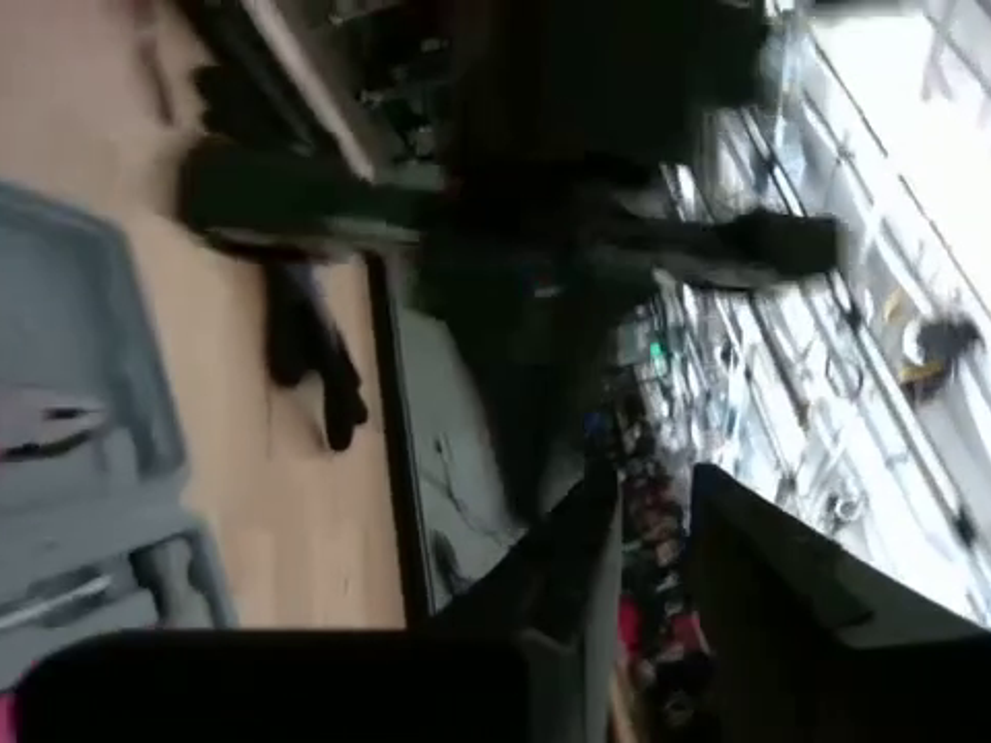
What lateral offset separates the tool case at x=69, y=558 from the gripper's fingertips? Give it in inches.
Left by 7.1 inches.

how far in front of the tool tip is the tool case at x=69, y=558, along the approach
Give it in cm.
About 8.5 centimetres.

